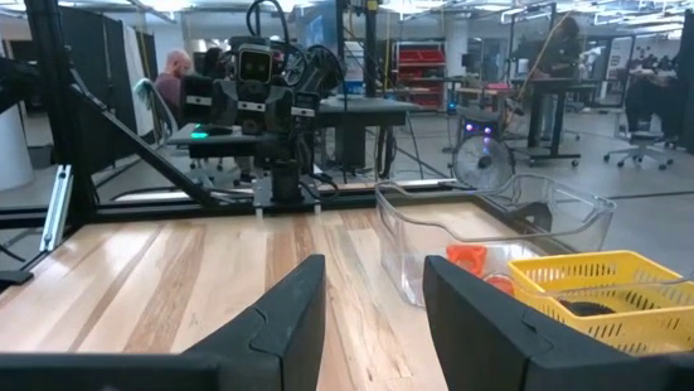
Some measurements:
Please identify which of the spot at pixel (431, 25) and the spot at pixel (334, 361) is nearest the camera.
spot at pixel (334, 361)
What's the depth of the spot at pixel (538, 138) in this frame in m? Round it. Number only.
4.3
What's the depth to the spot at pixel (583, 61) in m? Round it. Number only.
4.3
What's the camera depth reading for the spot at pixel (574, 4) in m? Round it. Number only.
4.1
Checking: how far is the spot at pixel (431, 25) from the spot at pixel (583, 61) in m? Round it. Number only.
1.7
